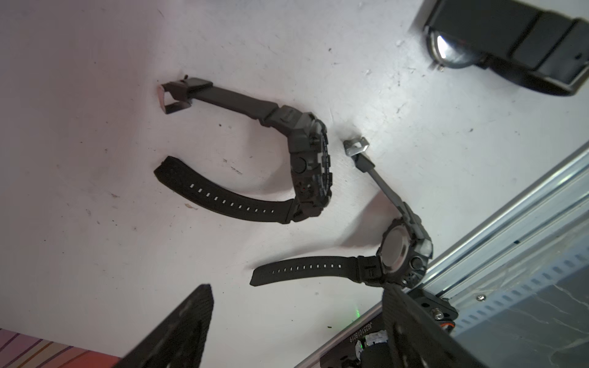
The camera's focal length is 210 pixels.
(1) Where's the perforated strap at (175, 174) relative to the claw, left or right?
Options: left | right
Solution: left
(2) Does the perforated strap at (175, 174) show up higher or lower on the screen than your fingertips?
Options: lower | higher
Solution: higher
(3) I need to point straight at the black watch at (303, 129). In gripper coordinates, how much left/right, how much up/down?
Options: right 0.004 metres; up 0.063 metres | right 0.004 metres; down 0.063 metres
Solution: right 0.004 metres; up 0.063 metres
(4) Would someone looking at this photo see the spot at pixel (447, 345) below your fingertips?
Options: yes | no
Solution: yes
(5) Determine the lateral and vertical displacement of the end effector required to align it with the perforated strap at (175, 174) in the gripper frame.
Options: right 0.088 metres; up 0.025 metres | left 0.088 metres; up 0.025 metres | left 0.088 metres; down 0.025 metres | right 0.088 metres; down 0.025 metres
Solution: left 0.088 metres; up 0.025 metres
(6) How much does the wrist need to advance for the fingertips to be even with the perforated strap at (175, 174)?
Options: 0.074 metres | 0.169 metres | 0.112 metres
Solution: 0.074 metres
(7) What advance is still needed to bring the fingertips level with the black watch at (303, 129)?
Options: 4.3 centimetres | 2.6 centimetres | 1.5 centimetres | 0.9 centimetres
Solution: 4.3 centimetres
